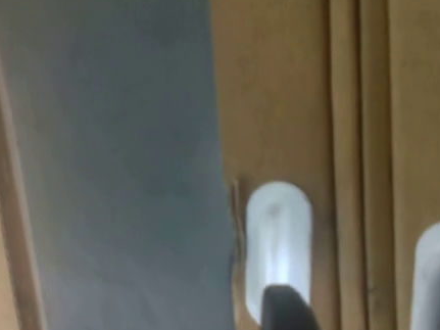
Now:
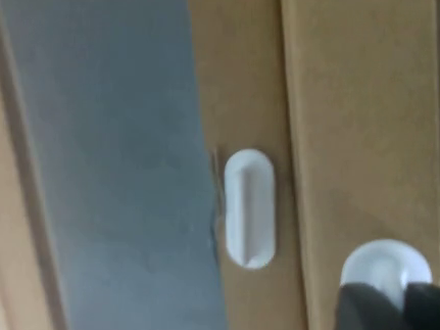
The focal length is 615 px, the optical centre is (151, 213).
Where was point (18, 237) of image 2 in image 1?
out of view
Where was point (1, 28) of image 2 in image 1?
out of view
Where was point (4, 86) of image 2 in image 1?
out of view
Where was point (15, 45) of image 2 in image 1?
out of view
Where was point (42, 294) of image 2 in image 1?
out of view
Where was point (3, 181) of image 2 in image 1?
out of view
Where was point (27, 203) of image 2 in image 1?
[6, 234]
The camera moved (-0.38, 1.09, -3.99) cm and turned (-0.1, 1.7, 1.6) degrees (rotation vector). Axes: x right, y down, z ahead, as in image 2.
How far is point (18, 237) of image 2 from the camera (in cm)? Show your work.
Match in image 1: out of view, so can't triangulate
Depth by eye ≈ 23.4 cm
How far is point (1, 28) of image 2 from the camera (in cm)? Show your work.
Match in image 1: out of view, so can't triangulate
Depth by eye ≈ 21.0 cm
